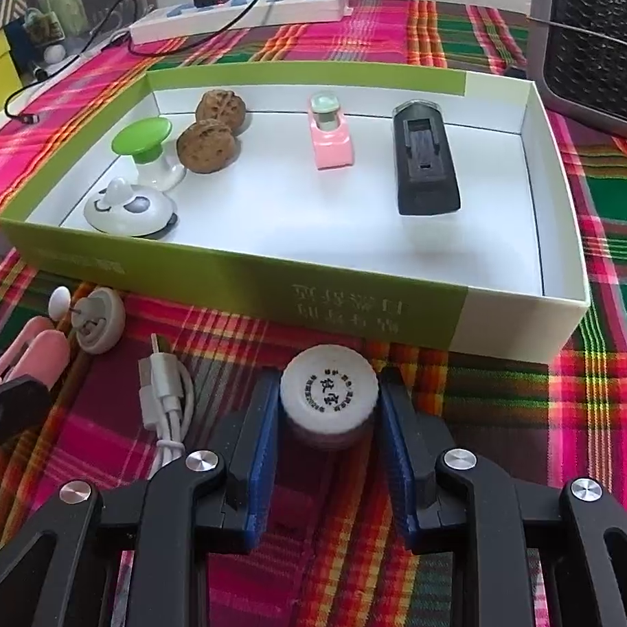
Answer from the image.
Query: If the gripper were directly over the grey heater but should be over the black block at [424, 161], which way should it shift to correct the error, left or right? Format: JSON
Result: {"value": "left"}
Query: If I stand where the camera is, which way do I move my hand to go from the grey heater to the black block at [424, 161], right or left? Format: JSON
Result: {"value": "left"}
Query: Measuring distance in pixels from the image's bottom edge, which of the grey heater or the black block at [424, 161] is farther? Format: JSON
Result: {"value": "the grey heater"}
